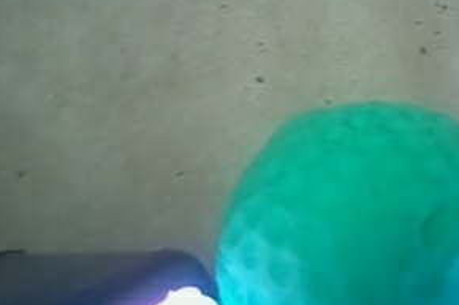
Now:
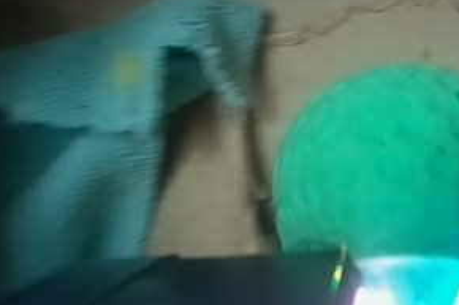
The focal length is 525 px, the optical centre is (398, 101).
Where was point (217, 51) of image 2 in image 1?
out of view
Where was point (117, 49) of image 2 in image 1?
out of view
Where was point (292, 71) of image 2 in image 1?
out of view
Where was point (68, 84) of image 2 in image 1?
out of view
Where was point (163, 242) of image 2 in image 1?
out of view
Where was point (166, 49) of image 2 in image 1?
out of view
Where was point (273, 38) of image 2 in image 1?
out of view
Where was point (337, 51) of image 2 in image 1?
out of view
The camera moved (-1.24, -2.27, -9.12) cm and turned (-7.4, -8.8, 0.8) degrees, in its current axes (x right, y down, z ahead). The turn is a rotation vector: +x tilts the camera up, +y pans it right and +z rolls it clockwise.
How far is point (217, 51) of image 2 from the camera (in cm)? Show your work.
Same point in image 1: out of view, so can't triangulate
Depth ≈ 14.2 cm
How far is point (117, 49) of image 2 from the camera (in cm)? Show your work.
Same point in image 1: out of view, so can't triangulate
Depth ≈ 14.8 cm
